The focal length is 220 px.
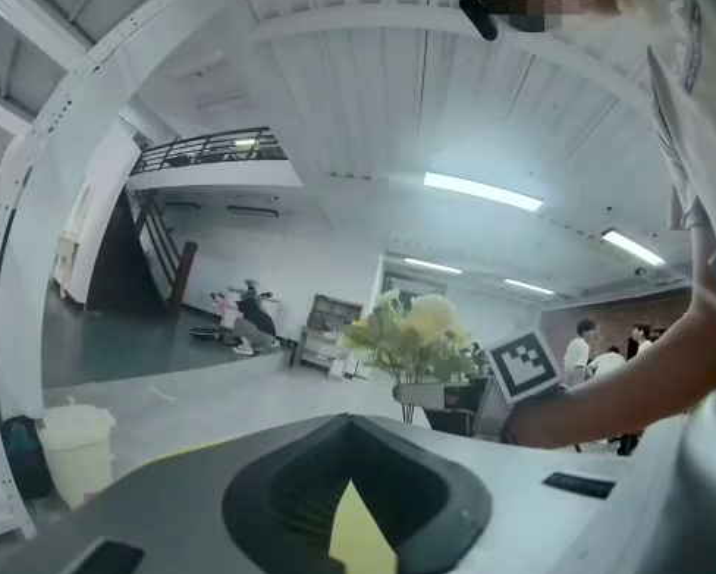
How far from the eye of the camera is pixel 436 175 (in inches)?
74.63

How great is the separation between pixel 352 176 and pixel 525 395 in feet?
10.581

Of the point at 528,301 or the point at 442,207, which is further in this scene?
the point at 528,301

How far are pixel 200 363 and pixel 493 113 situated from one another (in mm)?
3416

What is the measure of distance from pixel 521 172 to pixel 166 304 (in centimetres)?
531.1

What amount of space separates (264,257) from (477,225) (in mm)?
3933

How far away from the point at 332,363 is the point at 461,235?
10.527 feet

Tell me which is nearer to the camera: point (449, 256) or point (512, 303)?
point (449, 256)

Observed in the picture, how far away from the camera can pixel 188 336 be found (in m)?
2.383

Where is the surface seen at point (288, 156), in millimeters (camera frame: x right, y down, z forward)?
(-791, -1513, 2300)

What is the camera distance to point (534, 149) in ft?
5.198

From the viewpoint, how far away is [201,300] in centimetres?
426.4

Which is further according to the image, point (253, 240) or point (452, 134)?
point (253, 240)

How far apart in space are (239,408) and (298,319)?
2.291m

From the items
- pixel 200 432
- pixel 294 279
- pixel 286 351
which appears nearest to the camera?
pixel 200 432

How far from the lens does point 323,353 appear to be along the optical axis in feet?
12.345

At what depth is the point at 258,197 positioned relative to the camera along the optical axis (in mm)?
4150

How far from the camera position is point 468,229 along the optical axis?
3498mm

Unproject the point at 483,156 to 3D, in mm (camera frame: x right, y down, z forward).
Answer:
(1282, -1351, 1939)

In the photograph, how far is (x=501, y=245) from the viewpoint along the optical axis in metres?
3.644

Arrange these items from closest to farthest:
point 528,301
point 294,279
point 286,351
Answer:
point 286,351
point 294,279
point 528,301

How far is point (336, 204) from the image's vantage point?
3.741m

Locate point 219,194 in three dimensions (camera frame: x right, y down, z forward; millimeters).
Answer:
(-2993, -2047, 4184)
